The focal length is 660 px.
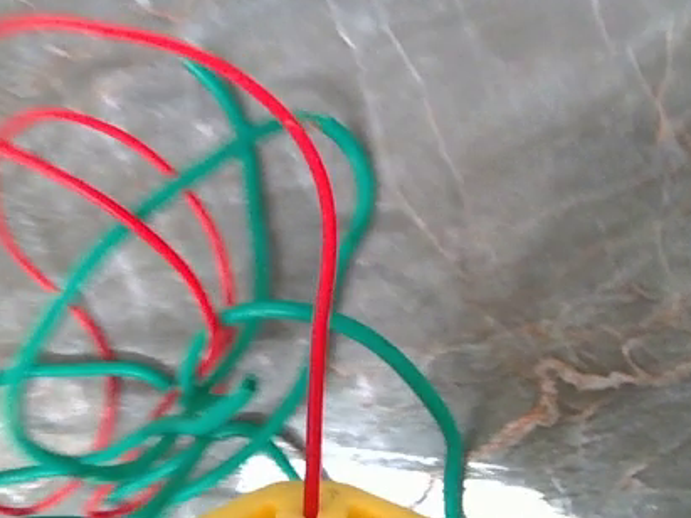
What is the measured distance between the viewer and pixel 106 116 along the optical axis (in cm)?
14.0

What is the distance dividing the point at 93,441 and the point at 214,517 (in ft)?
0.285

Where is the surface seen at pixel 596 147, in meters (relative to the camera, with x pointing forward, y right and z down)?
(0.105, 0.039, -0.017)

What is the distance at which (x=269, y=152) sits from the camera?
126mm

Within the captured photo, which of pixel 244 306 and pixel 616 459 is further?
pixel 244 306

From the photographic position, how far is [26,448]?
0.519ft

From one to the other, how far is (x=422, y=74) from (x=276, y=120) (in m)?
0.029

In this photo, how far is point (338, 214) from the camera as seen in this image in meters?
0.123

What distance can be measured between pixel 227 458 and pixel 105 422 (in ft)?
0.112

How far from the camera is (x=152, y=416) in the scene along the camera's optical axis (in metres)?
0.145

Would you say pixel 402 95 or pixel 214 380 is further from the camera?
pixel 214 380

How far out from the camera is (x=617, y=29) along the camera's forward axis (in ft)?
0.334

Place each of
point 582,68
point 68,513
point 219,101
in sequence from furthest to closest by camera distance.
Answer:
point 68,513, point 219,101, point 582,68

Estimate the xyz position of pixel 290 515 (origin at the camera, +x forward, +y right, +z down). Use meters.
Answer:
(0.079, -0.007, 0.031)

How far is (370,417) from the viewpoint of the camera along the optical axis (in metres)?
0.125

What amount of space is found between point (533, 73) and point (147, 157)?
79 millimetres

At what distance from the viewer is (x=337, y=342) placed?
0.126 m
